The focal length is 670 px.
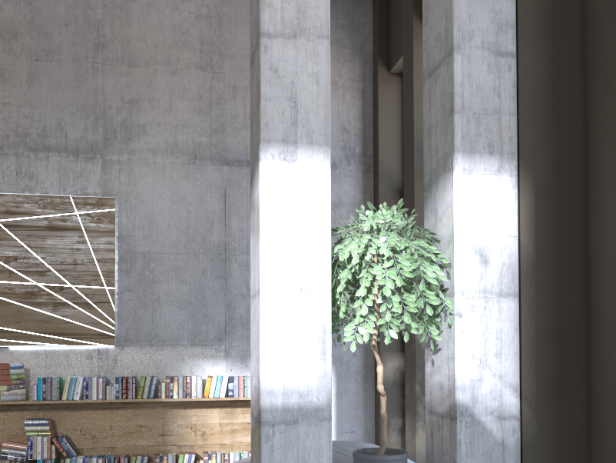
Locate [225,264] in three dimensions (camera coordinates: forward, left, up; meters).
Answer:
(7.11, 0.87, -0.35)

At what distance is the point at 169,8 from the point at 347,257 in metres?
4.64

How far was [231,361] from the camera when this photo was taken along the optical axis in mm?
6953

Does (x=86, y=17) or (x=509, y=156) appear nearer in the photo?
(x=509, y=156)

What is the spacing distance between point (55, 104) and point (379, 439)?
4798 mm

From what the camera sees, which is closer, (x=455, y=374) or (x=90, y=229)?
(x=455, y=374)

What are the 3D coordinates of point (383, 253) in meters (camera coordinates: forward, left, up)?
(3.79, -0.42, -0.12)

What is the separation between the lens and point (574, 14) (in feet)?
14.3

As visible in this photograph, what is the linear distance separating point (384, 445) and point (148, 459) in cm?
357

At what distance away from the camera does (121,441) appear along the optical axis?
660 cm

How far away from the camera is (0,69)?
23.0 ft

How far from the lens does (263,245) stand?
12.4ft

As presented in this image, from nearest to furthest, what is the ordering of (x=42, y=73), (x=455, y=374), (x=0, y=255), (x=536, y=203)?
(x=455, y=374), (x=536, y=203), (x=0, y=255), (x=42, y=73)

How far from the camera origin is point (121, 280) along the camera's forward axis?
688cm

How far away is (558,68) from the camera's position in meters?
4.28

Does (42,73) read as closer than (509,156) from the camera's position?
No

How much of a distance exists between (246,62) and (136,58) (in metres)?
1.14

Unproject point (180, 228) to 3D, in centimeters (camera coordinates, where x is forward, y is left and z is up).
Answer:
(709, 132, 2)

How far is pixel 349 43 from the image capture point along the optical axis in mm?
7788

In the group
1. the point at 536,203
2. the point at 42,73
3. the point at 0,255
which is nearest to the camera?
the point at 536,203

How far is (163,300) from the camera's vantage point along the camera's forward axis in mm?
6930

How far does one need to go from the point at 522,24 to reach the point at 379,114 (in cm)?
328

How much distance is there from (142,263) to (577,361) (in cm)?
447
